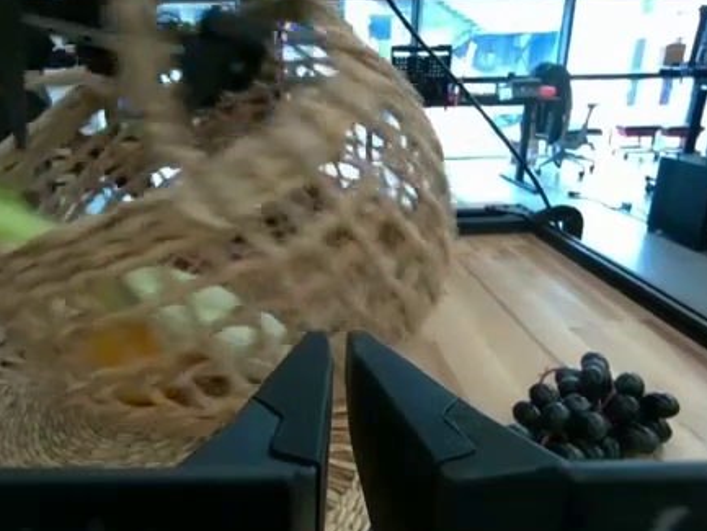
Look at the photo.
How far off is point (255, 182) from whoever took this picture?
0.219 m
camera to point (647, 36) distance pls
3.799 m
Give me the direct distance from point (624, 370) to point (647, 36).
4.132 m
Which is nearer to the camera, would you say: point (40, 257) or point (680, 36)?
point (40, 257)
